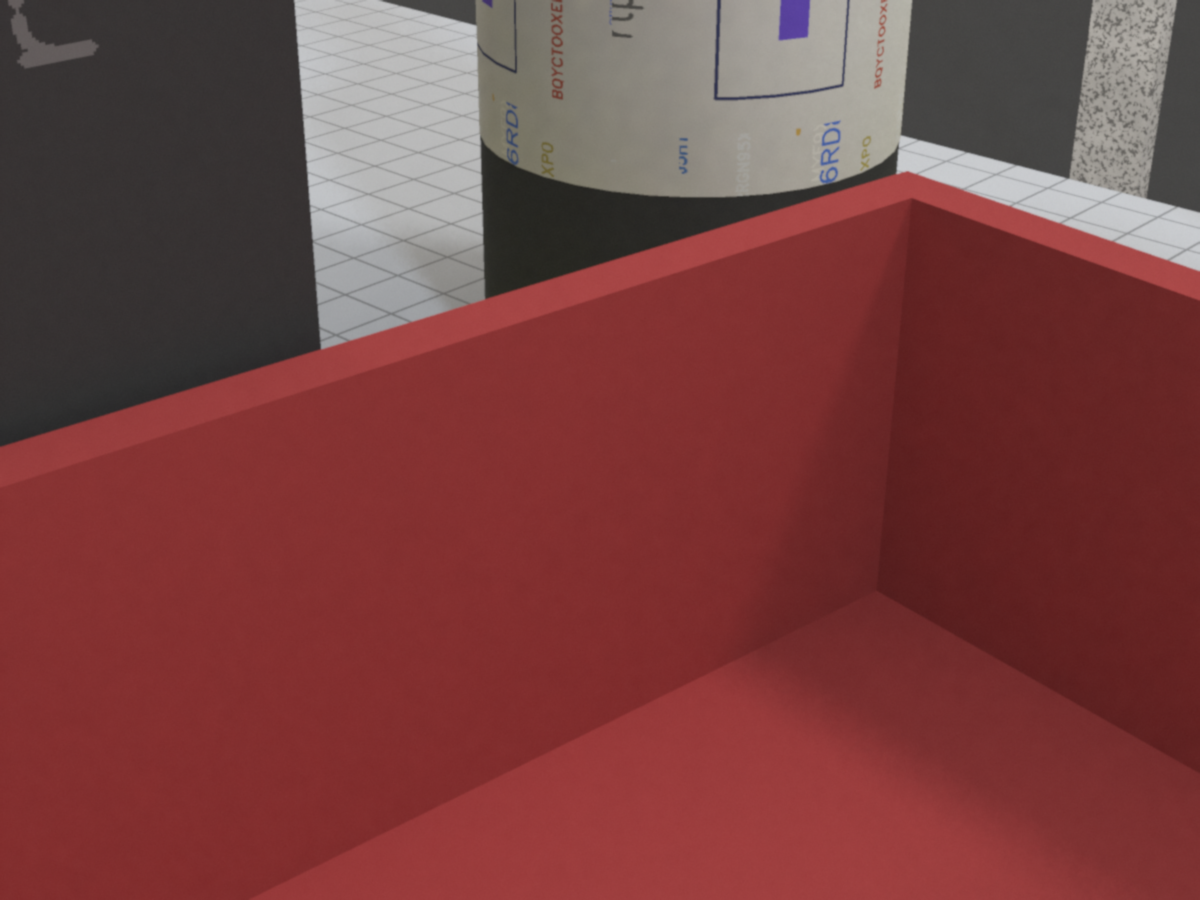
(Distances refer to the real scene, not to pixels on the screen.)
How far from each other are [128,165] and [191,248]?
11mm

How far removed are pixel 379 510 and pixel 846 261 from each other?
0.232 feet

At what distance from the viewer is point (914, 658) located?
0.240m

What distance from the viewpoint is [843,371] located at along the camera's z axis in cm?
23.1

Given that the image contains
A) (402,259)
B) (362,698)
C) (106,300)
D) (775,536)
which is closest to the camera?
(106,300)

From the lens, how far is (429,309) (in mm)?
357

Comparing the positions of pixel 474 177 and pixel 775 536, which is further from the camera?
pixel 474 177

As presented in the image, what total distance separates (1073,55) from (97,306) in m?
3.884

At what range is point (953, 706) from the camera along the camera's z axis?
0.756 ft

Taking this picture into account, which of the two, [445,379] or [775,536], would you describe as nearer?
[445,379]

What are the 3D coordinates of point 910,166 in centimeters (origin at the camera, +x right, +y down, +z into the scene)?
(7.6, -6.9, 43.5)

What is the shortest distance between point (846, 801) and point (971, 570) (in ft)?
0.136

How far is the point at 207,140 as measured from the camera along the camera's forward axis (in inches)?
6.89

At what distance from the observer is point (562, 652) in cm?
21.6

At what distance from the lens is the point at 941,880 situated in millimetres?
201

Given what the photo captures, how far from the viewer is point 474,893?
0.653ft

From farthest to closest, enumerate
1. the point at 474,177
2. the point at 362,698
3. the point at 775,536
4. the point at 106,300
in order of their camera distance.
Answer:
the point at 474,177 > the point at 775,536 > the point at 362,698 > the point at 106,300

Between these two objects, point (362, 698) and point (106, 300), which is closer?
point (106, 300)

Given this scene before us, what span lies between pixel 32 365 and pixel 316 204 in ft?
0.802

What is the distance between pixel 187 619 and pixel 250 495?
0.046ft

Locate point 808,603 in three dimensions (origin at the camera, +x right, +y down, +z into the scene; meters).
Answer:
(0.029, 0.021, 0.245)

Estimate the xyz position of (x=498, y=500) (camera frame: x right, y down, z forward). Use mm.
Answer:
(-11, 6, 200)

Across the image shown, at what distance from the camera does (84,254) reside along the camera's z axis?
6.70 inches
